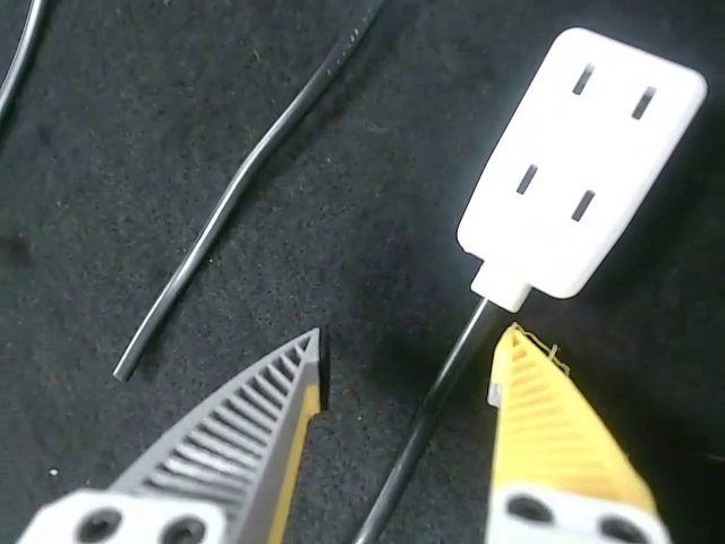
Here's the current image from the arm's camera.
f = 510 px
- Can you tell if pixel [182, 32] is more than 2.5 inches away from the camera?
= Yes
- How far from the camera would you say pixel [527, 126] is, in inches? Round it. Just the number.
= 4
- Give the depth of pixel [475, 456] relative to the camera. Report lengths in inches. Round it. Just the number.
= 5
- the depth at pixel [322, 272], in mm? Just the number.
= 139
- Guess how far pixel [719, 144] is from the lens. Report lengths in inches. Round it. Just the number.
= 4
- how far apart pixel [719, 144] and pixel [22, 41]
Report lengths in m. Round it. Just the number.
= 0.21
